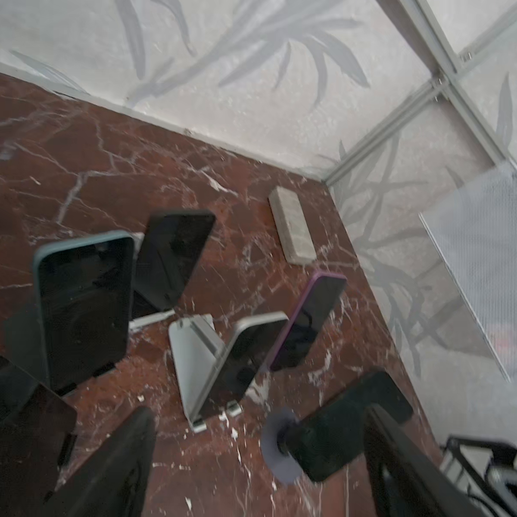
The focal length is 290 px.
Trimming the image from the top edge downward, which of the purple-edged phone at x=325, y=288 or the dark phone at x=325, y=442 stays visible longer?
the dark phone

Explaining to a person looking back at the camera: is the dark-cased phone at x=83, y=270 on their right or left relative to the dark phone at x=325, y=442?
right

If the photo were mistakenly rotated 180 degrees and then flipped top-to-bottom, which side of centre would the dark-cased phone at x=83, y=270 be on, right or left?
right

Which of the purple-edged phone at x=325, y=288 or the dark phone at x=325, y=442 survives longer if the picture is cropped upward from its bottom?
the purple-edged phone

Would `dist(the dark-cased phone at x=83, y=270) > dist(the dark phone at x=325, y=442)` evaluate to true, with dist measured from the camera?
no

Answer false or true: in the wrist camera view, the gripper is to the right of the purple-edged phone at x=325, y=288.
false

